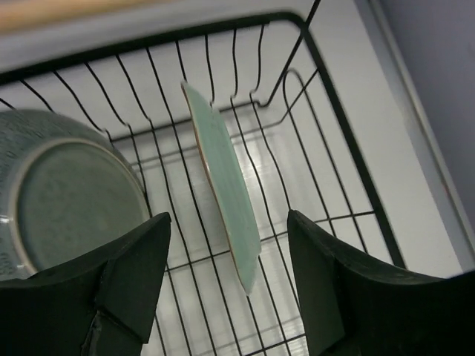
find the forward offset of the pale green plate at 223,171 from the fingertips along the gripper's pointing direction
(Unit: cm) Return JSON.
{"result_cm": 6.2}
